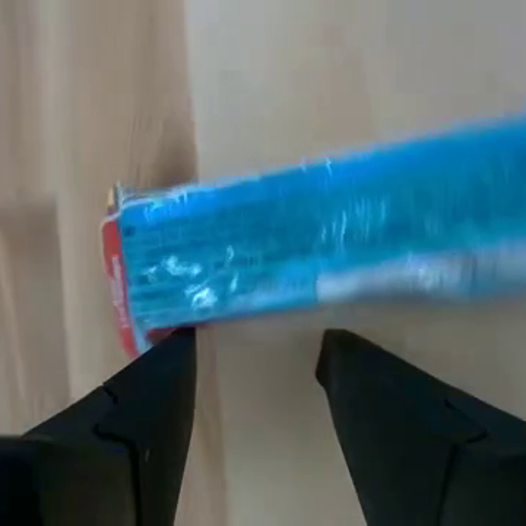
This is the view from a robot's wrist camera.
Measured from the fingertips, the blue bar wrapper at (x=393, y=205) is 4.3 centimetres away.
